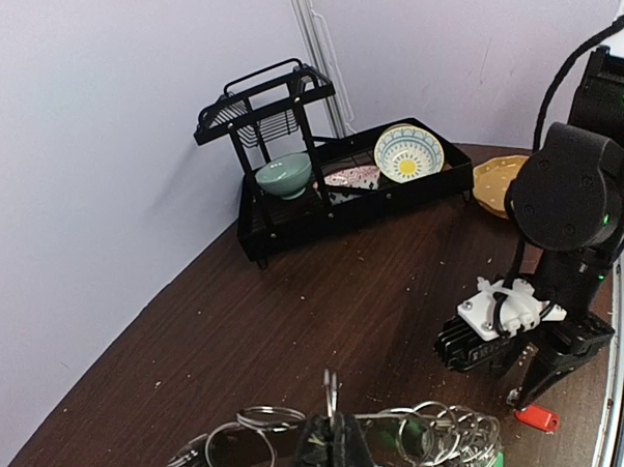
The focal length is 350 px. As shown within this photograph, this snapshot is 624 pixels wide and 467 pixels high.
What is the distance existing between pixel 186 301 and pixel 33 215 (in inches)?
11.85

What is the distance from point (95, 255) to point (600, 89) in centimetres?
68.4

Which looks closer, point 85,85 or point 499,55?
point 85,85

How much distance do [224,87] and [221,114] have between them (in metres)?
0.206

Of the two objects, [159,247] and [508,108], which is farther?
[508,108]

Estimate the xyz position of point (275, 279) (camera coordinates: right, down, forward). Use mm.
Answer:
(-59, 72, 549)

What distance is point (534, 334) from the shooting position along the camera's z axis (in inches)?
8.44

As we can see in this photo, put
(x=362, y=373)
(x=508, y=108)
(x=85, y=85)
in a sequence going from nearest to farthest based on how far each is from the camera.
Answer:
(x=362, y=373), (x=85, y=85), (x=508, y=108)

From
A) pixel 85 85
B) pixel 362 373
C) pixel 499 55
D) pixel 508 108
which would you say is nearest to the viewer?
pixel 362 373

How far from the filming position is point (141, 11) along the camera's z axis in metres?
0.502

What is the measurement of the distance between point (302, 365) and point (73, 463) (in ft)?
1.274

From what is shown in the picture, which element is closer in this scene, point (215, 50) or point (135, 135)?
point (135, 135)

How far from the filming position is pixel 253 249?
555 mm

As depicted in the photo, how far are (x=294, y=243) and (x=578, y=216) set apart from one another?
45.1cm

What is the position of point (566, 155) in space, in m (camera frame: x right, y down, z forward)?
(0.133, -0.043, 0.147)

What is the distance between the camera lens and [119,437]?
378mm

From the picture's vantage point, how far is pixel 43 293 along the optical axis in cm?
44.9

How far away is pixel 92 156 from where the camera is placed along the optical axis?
497mm

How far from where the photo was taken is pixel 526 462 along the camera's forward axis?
0.752ft

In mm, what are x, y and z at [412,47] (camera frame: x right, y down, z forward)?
(227, -437, 712)

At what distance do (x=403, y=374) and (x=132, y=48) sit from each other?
66.3 cm

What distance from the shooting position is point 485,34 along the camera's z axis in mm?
591

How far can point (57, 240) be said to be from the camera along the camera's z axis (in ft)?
1.527
